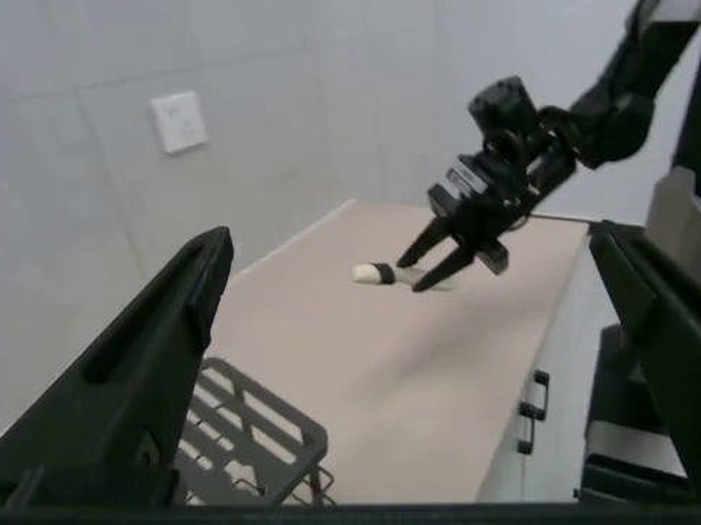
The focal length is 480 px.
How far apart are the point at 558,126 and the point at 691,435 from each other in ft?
1.558

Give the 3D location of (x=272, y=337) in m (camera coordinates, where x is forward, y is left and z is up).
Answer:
(0.794, 0.128, -0.124)

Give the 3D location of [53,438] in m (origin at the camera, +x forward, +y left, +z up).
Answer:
(0.070, 0.042, -0.025)

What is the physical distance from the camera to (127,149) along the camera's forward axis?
77.3 cm

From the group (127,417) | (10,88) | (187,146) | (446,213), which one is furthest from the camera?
(187,146)

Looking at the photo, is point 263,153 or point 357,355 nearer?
point 357,355

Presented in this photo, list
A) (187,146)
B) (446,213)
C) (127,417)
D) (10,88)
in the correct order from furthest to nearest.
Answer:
(187,146), (10,88), (446,213), (127,417)

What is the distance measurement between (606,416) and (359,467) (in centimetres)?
28.8

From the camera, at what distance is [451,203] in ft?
1.540

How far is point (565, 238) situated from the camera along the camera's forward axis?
1035 mm

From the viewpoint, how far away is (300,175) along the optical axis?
3.831ft

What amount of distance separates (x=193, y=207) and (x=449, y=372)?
549 mm

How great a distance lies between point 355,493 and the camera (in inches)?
19.82

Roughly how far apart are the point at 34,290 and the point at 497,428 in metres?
0.638

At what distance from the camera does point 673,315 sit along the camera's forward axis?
9.0cm

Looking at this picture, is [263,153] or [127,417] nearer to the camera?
[127,417]

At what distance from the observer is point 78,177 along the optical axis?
0.712 meters

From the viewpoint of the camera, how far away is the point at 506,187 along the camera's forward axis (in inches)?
18.31

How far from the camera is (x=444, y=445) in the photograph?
54.9 centimetres

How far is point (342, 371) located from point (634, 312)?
61.3 cm

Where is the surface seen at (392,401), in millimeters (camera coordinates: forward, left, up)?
(625, -55, -184)

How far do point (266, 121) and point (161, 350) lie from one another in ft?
3.332
